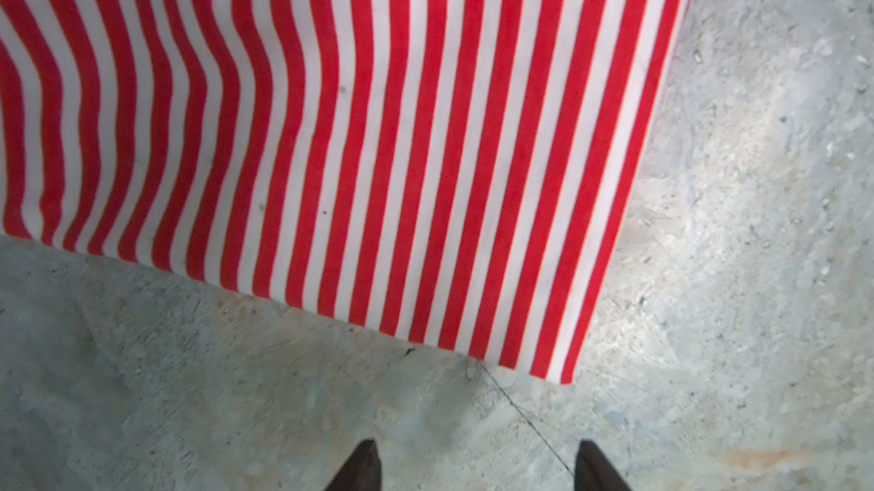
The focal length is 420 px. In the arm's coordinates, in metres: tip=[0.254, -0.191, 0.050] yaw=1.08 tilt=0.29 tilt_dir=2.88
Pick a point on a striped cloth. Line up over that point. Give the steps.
Striped cloth: pixel (293, 73)
Where the gripper would land: (487, 358)
Offset right in the picture ≈ -0.054 m
Offset up in the picture ≈ 0.082 m
Picture right, in the arm's axes = (cos(yaw), sin(yaw)) = (cos(1.08), sin(1.08)) = (0.471, 0.882)
Picture up, in the arm's axes = (-sin(yaw), cos(yaw)) = (-0.882, 0.471)
Move = offset right * picture right + offset up * picture up = -0.054 * (0.471, 0.882) + 0.082 * (-0.882, 0.471) = (-0.098, -0.009) m
Goal = tip + move = (0.254, -0.191) + (-0.098, -0.009) = (0.156, -0.200) m
Length of the move = sqrt((-0.098)^2 + (-0.009)^2) = 0.098 m
Lined up before the move (within 0.02 m)? 0.098 >= 0.02, so no
